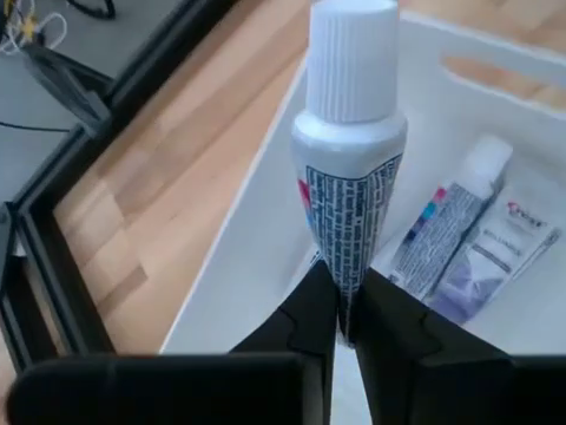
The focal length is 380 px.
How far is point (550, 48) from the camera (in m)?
0.186
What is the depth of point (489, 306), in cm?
18.3
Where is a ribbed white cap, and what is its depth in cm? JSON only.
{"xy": [354, 24], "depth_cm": 6.5}
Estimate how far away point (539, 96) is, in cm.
18.5
